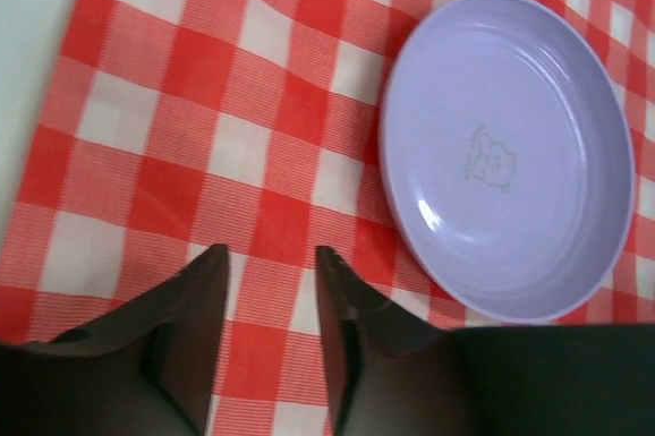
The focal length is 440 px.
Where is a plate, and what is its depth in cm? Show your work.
Pixel: (508, 163)
Edge pixels: (444, 7), (568, 310)
Apparent size = √((568 − 444)² + (310 − 7)²) = 327 px
Physical size ≈ 19.2 cm
Distance = focal length × physical size ÷ apparent size = 440 × 19.2 ÷ 327 = 25.8 cm
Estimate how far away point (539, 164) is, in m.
0.296
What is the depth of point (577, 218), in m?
0.299
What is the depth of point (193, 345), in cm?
9.7
